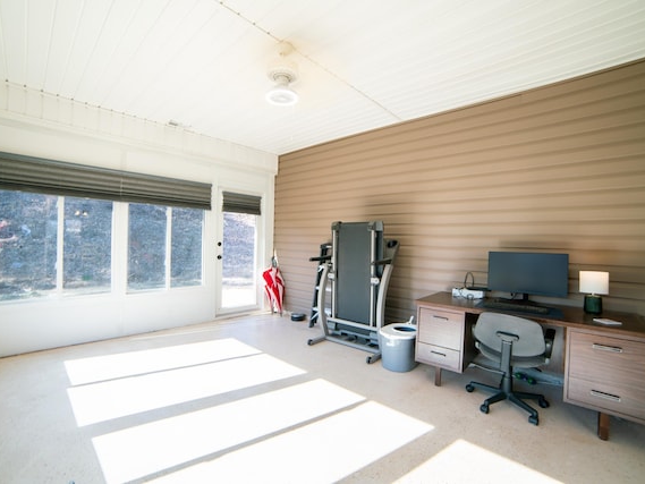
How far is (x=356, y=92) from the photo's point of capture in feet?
11.1

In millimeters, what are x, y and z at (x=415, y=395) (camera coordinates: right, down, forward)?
(836, 1384, 2840)

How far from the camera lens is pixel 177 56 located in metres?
2.67

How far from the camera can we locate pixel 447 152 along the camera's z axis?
3.79m

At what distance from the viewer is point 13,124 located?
3309 mm

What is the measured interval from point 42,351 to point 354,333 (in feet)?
12.2

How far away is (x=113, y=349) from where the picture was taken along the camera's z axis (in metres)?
3.63

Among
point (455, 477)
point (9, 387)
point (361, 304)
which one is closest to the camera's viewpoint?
point (455, 477)

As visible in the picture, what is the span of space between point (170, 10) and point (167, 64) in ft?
2.46

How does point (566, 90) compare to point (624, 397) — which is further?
point (566, 90)

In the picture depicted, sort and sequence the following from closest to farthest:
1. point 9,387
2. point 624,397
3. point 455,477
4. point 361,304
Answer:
point 455,477 < point 624,397 < point 9,387 < point 361,304

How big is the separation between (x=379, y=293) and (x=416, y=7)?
2.79 meters

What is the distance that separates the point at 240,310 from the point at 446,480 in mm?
4257

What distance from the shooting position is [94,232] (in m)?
3.95

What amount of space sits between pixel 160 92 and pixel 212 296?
3.06m

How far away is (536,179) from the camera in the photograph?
3.22 meters

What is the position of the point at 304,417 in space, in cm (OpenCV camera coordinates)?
(-14, 136, 239)

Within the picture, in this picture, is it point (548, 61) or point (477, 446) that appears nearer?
point (477, 446)

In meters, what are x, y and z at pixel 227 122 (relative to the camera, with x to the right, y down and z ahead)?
(-1.32, -1.65, 4.25)

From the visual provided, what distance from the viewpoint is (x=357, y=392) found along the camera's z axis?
2.83 m

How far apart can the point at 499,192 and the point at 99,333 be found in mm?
5142

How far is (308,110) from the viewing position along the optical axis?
3858 millimetres

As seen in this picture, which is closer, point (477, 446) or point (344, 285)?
point (477, 446)
